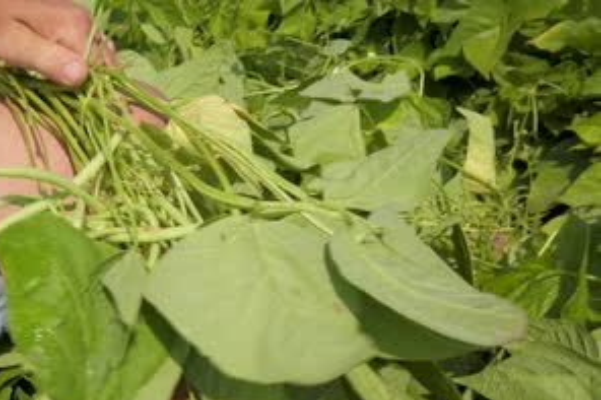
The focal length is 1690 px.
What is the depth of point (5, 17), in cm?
143.9
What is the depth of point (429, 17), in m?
1.94
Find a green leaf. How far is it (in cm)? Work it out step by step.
Position in the image: (258, 303)
Opposite edges: (165, 256), (368, 356)
Span in the image = sqrt((368 - 165)^2 + (356 - 256)^2) = 226 px
Actual span ≈ 15.8 cm
Distance = focal length * actual span / span in the image = 1690 * 15.8 / 226 = 118.2 cm
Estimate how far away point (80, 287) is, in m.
1.22
